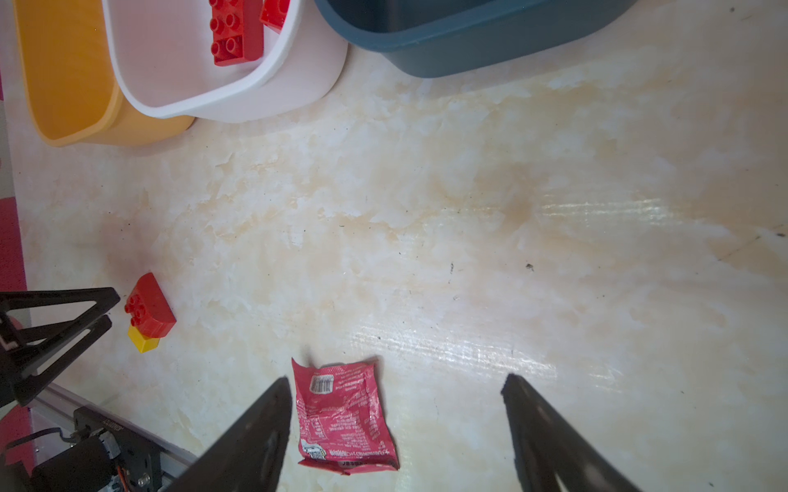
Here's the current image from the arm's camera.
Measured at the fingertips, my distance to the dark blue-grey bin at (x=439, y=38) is 12.4 cm.
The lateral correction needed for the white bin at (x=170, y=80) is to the left.
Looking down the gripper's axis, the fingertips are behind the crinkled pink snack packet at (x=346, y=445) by 5.7 cm.
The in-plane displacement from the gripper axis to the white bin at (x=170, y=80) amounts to 17.1 cm left and 9.1 cm up.
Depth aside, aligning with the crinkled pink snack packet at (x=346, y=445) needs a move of 3.7 cm left and 13.7 cm down.
